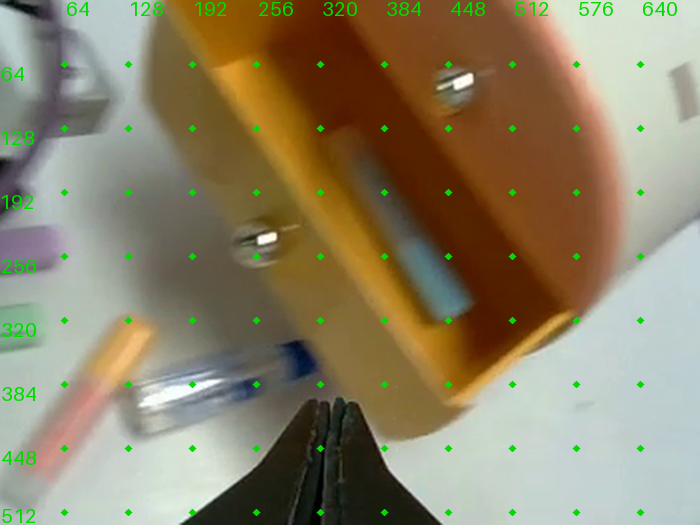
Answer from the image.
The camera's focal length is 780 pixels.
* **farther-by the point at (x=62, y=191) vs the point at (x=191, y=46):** 13.4 centimeters
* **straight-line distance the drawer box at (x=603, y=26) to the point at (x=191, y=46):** 17.0 centimeters
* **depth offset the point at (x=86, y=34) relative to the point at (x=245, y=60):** 9.2 centimeters
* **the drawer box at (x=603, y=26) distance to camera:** 31.0 centimeters
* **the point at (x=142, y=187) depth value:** 49.6 centimeters
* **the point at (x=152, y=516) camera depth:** 42.0 centimeters
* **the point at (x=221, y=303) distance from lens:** 48.2 centimeters
